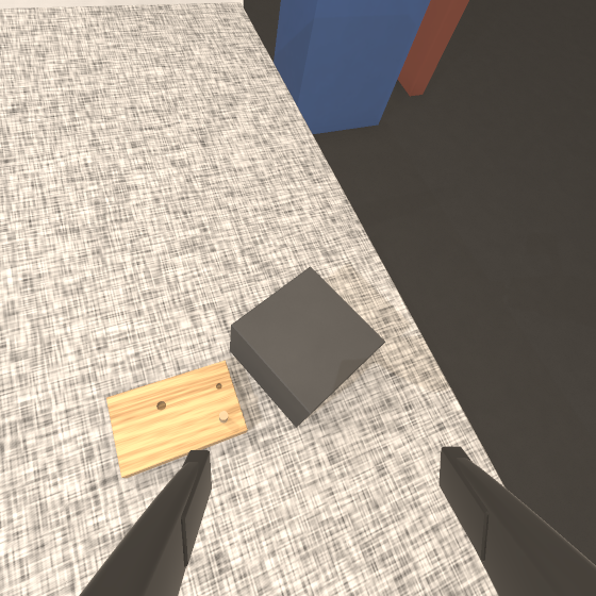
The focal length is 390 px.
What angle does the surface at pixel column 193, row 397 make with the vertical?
~90 degrees
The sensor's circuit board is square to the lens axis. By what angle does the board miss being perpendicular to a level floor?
~61 degrees
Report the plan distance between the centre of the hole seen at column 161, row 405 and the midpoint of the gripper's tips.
~3.5 inches
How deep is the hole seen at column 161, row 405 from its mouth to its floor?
~0.3 inches
